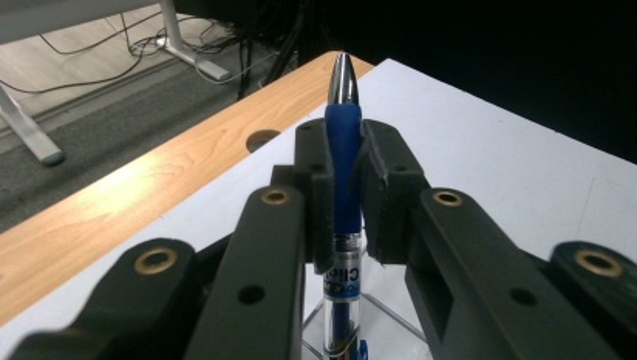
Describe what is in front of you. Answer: My dark gripper fingers are on either side of an upright pen with a blue grip and a shiny metal tip, and there is a clear object around its lower end. Below is a wooden table partly covered by a white sheet. In the background there are cables on the floor and the pale legs of other furniture.
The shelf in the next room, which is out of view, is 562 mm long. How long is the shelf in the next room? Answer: 562 mm
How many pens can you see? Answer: I can see one pen.
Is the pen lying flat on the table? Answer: No, the pen is standing upright.
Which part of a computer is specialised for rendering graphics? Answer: The GPU
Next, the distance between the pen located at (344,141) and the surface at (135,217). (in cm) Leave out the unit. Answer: 27.3
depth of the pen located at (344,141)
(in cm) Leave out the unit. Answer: 10.4
